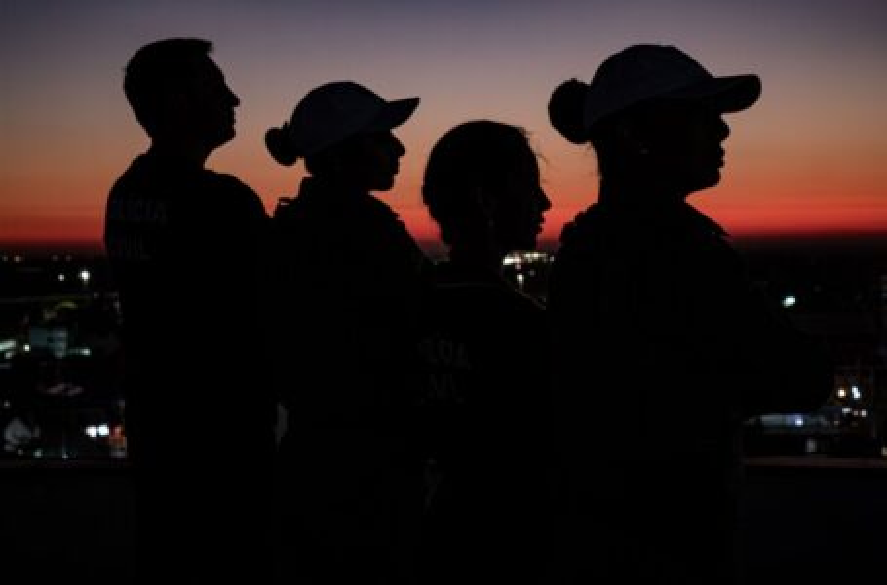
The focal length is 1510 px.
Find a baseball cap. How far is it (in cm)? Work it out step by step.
Position in the image: (661, 82)
Edges: (591, 82), (759, 82)
Size in the image = 759 − 591 = 168 px
True size ≈ 25.0 cm
Depth = focal length × true size / size in the image = 1510 × 25.0 / 168 = 224.7 cm
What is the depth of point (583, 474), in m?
2.230
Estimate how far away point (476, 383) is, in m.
2.474
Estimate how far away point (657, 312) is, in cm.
212.9
